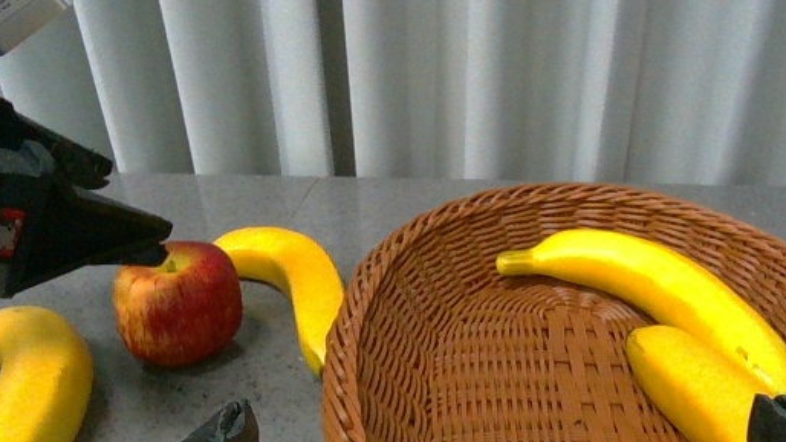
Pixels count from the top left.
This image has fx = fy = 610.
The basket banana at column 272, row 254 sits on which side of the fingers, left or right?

Left

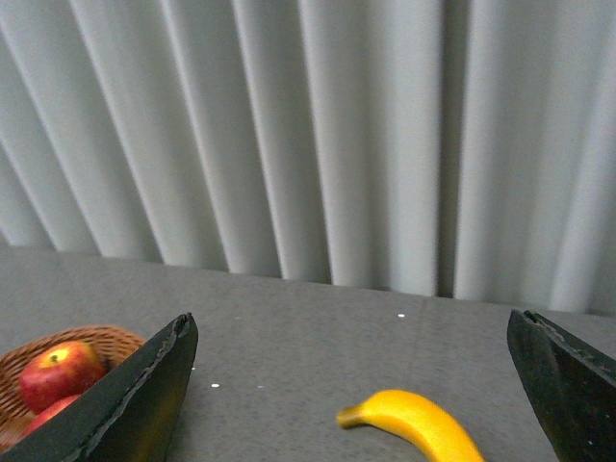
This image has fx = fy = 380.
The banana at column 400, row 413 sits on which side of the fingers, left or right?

Right

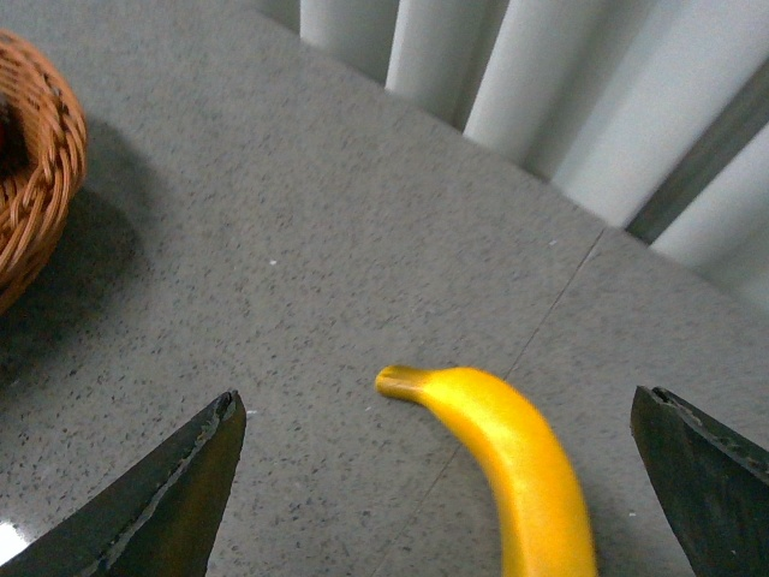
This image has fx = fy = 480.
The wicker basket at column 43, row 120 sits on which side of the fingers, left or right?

Left

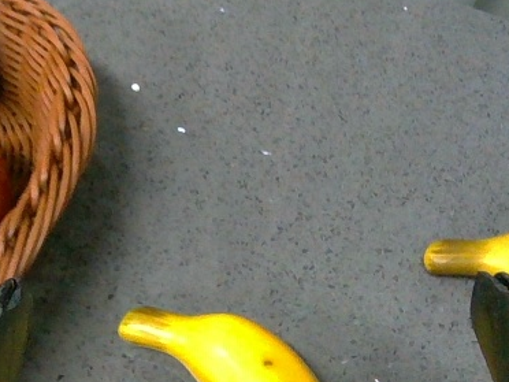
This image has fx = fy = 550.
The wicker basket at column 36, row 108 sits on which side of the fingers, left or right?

Left

